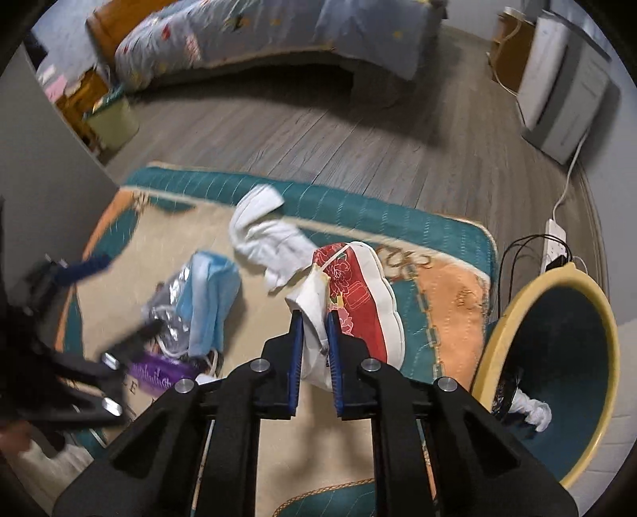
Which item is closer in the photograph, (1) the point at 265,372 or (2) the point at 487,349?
(1) the point at 265,372

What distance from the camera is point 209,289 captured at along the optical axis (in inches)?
6.47

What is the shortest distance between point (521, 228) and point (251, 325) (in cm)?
65.0

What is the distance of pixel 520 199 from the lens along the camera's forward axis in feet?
1.61

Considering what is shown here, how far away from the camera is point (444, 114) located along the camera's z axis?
0.66 metres

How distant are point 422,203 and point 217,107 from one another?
853mm

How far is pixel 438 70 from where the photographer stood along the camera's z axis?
84.4cm

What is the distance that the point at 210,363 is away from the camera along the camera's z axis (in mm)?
184

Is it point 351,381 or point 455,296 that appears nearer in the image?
point 351,381

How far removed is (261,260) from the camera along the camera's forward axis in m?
0.21

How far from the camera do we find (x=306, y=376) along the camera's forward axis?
0.366 feet

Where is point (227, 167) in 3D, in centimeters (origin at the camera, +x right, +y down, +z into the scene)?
(-24.8, -26.1, 62.2)

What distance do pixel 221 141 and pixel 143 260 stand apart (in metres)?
0.59

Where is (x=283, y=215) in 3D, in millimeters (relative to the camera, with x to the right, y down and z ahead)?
(-29, -41, 219)

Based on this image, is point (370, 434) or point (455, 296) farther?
point (455, 296)

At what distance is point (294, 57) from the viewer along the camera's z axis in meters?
0.61

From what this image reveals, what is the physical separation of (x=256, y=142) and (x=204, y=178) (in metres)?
0.47
